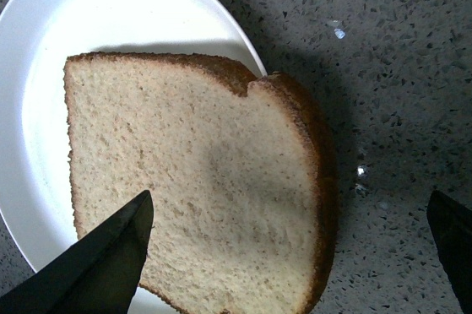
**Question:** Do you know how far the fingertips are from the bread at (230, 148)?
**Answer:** around 26 millimeters

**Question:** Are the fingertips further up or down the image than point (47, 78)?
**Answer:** down

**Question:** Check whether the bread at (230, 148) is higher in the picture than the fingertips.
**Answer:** yes

